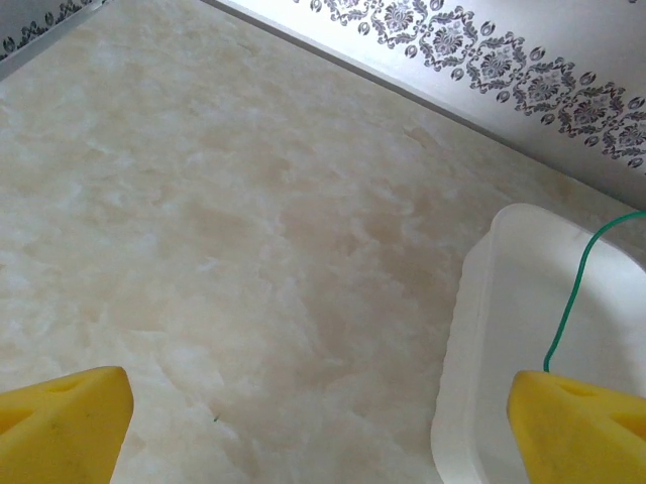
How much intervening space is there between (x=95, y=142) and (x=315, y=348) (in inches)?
9.68

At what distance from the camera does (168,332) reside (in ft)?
0.88

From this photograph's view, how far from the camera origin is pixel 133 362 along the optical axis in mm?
253

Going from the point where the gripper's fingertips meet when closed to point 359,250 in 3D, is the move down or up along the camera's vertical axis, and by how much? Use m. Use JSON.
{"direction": "up", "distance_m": 0.030}

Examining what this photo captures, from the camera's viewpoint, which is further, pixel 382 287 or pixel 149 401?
pixel 382 287

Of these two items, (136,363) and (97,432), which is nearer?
(97,432)

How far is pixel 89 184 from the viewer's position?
0.31 m

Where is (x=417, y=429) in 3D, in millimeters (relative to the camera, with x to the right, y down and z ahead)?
(72, 131, 281)

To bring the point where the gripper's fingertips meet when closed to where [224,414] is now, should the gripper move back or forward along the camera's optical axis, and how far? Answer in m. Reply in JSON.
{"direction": "forward", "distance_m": 0.158}

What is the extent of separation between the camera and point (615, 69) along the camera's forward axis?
401 mm

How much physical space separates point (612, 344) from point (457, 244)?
15.6 centimetres

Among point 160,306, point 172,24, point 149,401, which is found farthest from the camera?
point 172,24

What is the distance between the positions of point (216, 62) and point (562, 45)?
0.36 m

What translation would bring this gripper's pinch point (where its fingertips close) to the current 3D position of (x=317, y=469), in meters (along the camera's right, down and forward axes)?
(0.000, 0.109, 0.157)

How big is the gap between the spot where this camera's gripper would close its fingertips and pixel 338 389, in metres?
0.20

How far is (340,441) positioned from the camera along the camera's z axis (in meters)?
0.26

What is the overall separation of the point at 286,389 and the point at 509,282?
0.23m

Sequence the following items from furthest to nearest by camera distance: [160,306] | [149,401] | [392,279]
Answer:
1. [392,279]
2. [160,306]
3. [149,401]

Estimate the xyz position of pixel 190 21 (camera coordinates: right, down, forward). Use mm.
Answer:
(-140, -249, 438)

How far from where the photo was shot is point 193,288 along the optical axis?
0.29m

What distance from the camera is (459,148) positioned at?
454mm

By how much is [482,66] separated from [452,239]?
0.21m

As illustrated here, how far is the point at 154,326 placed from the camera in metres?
0.27

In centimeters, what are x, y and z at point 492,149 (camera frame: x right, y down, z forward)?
(20.9, -11.4, 46.9)

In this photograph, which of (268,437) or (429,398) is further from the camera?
(429,398)

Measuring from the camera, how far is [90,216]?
11.55 inches

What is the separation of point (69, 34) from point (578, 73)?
20.35 inches
